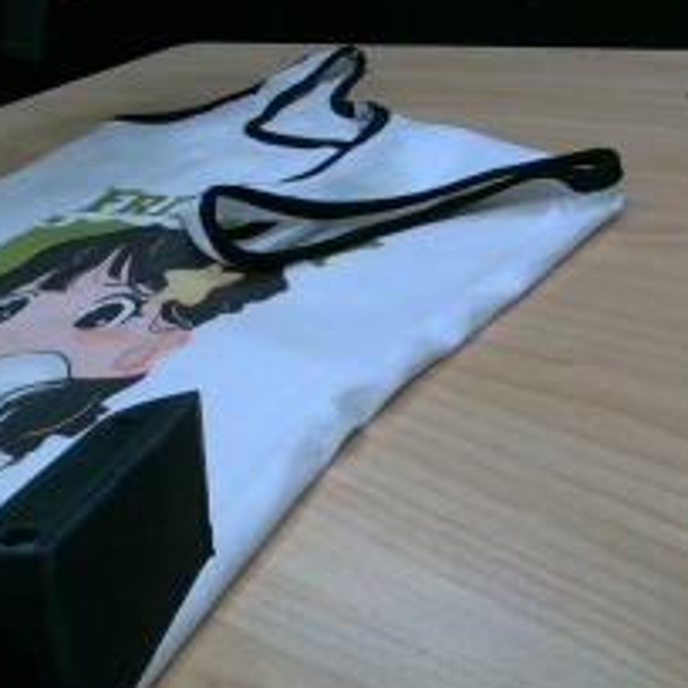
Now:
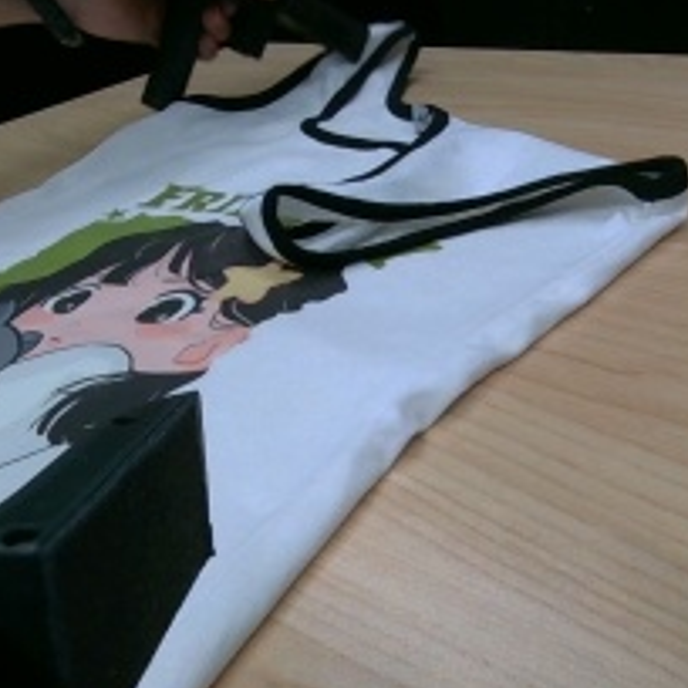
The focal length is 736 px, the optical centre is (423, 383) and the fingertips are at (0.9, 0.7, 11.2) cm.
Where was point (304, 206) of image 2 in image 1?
[244, 207]
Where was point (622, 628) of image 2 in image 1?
[555, 611]
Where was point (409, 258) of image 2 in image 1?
[351, 254]
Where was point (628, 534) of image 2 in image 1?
[564, 520]
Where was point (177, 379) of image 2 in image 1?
[117, 383]
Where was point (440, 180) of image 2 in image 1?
[380, 177]
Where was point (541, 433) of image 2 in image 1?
[478, 424]
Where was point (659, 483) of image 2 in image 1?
[592, 468]
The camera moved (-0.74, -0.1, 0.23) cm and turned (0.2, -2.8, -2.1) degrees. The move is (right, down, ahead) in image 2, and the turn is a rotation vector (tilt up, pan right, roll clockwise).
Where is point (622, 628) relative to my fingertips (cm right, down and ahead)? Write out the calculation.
Match in image 1: (555, 611)
Lens distortion: small
Corrected for the turn = (555, 611) rotated by (-0.2, 2.8, 2.1) degrees = (584, 621)
Parallax in x = 584 - 622 = -38 px
Pixels from centre = 584 - 423 = 161 px
Depth = (focal length * move right - pixels from centre * move ahead) / parallax = (736 * (-0.74) - 161 * 0.23) / (-38) = (-544.64 - 37.03) / (-38) = -581.67 / (-38) = 15.3 cm
Right of the camera = (x - centre x) * depth / focal length = (622 - 423) * 15.3 / 736 = 4.1 cm
Down from the camera = (y - centre y) * depth / focal length = (628 - 383) * 15.3 / 736 = 5.1 cm
Offset = (right, down, depth) - fingertips = (4.1, 5.1, 15.3) - (0.9, 0.7, 11.2) = (3.2, 4.4, 4.1) cm
Between the fingers? no
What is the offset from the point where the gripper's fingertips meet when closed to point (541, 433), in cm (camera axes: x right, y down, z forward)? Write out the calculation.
Match in image 1: (478, 424)
Lens distortion: small
Corrected for the turn = (478, 424) rotated by (-0.2, 2.8, 2.1) degrees = (513, 429)
Parallax in x = 513 - 541 = -28 px
Pixels from centre = 513 - 423 = 90 px
Depth = (focal length * move right - pixels from centre * move ahead) / parallax = (736 * (-0.74) - 90 * 0.23) / (-28) = (-544.64 - 20.7) / (-28) = -565.34 / (-28) = 20.2 cm
Right of the camera = (x - centre x) * depth / focal length = (541 - 423) * 20.2 / 736 = 3.2 cm
Down from the camera = (y - centre y) * depth / focal length = (433 - 383) * 20.2 / 736 = 1.4 cm
Offset = (right, down, depth) - fingertips = (3.2, 1.4, 20.2) - (0.9, 0.7, 11.2) = (2.3, 0.7, 9.0) cm
Between the fingers? no
